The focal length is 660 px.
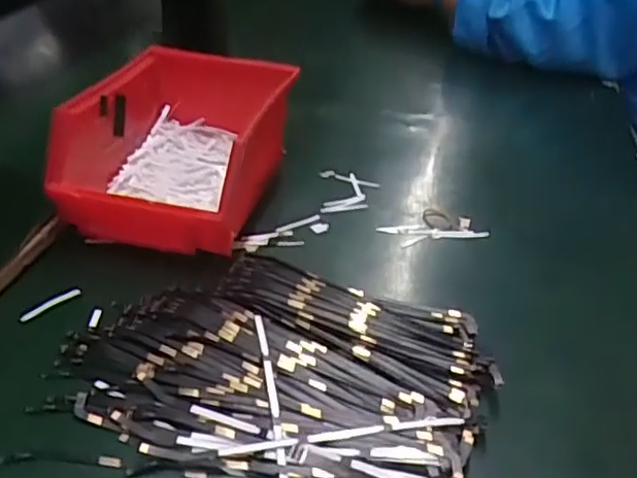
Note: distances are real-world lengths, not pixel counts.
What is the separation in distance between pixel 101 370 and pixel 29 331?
5.2cm

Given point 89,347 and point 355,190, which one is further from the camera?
point 355,190

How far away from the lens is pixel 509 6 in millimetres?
659

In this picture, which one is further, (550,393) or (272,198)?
(272,198)

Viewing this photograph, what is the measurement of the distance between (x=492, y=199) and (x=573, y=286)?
0.101 metres

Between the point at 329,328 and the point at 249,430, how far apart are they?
0.241ft

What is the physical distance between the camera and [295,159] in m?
0.468

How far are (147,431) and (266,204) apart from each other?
202mm

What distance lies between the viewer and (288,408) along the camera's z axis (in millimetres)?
283

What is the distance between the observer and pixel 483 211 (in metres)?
0.454

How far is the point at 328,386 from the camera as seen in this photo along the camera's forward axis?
29.6cm

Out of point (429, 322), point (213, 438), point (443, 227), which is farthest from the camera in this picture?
point (443, 227)

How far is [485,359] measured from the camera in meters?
0.314

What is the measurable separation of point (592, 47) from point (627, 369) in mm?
409

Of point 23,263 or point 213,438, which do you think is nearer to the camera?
point 213,438

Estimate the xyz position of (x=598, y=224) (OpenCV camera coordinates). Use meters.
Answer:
(0.193, -0.010, 0.458)

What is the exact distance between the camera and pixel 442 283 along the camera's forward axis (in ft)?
1.209

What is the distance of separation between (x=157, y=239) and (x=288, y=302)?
0.264 ft

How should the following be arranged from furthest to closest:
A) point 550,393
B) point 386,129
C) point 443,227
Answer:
point 386,129
point 443,227
point 550,393

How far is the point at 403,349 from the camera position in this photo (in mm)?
323

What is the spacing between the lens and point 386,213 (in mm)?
435

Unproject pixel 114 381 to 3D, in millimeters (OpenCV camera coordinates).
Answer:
(-90, 63, 294)

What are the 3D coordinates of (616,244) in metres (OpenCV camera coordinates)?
(0.194, 0.004, 0.431)
